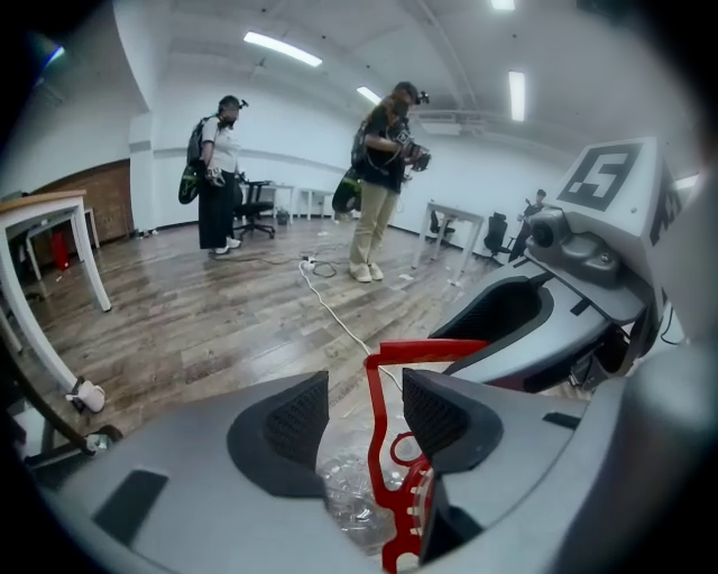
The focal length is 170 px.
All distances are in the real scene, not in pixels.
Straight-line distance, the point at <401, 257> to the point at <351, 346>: 5.8 feet.
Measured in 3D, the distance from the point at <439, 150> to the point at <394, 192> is 13.7 feet.
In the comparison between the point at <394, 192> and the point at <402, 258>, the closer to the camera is the point at <394, 192>.
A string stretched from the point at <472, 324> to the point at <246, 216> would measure 8.9 feet.
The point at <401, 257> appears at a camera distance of 7.6 feet.
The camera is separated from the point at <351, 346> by 2.5 feet.
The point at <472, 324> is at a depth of 0.4 feet.
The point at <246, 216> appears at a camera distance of 6.4 feet.
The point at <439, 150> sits 11.8 feet from the camera.
